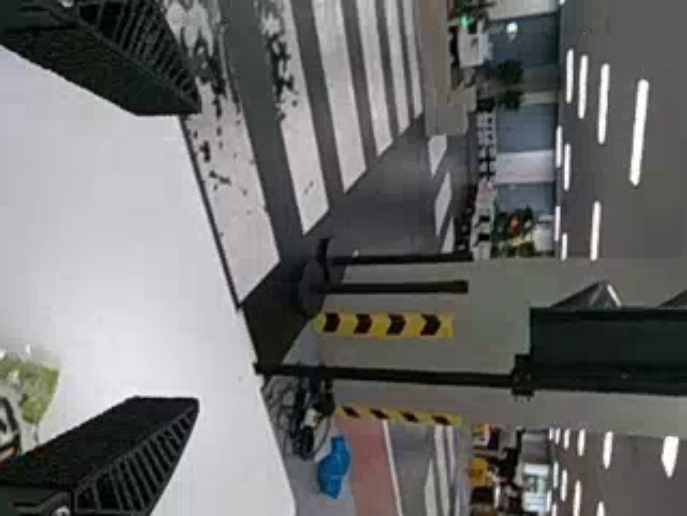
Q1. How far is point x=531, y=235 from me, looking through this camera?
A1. 988.1 cm

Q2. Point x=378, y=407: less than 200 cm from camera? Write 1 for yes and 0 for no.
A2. 0

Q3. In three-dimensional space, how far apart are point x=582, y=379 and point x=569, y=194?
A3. 1035.1 cm

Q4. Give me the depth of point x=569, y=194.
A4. 1055.4 cm

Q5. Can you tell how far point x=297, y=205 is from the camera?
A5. 251.4 cm

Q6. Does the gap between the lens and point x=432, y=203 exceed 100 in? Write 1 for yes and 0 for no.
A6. 1

